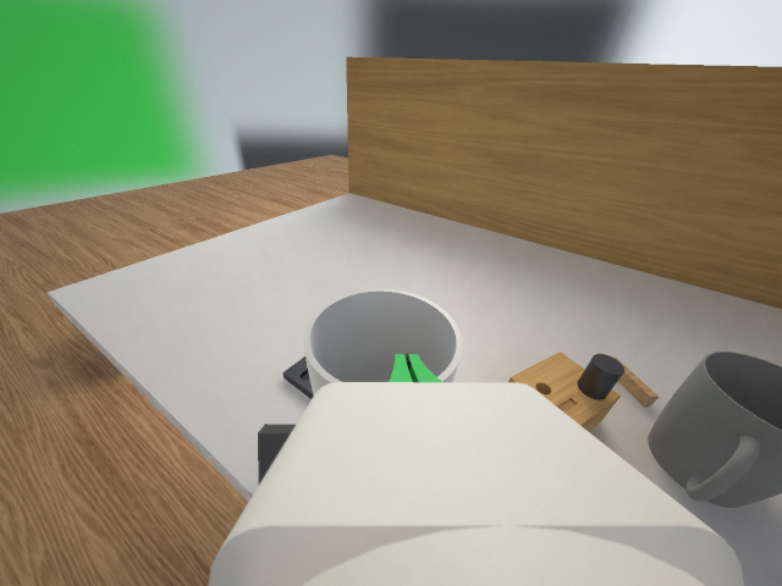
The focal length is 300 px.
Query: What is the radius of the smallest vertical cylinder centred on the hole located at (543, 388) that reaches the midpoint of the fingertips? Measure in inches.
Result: 7.2
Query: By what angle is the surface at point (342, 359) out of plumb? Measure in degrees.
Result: 5
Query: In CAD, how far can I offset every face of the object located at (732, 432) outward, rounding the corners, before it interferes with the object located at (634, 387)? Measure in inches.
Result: 0.8
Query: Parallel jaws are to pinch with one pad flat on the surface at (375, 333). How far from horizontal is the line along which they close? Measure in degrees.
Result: 4
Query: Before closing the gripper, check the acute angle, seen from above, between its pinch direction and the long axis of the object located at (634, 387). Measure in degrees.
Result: 79
